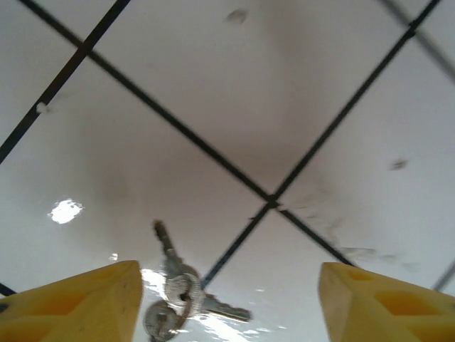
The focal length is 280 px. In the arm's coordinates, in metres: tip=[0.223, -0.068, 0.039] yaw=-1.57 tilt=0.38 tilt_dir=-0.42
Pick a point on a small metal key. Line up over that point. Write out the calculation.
Small metal key: at (181, 288)
Spot straight below the gripper: (218, 241)
Error right in the image ≈ -0.017 m
Error up in the image ≈ -0.021 m
Image right, in the arm's axes = (cos(yaw), sin(yaw)) = (cos(-1.57), sin(-1.57)) = (0.001, -1.000)
Image up, in the arm's axes = (-sin(yaw), cos(yaw)) = (1.000, 0.001)
Move = error right * image right + error up * image up = -0.017 * (0.001, -1.000) + (-0.021) * (1.000, 0.001) = (-0.021, 0.017) m
Goal = tip + move = (0.223, -0.068) + (-0.021, 0.017) = (0.202, -0.051) m
Length of the move = sqrt((-0.021)^2 + 0.017^2) = 0.027 m
Already lined up (within 0.02 m)? 0.027 >= 0.02, so no
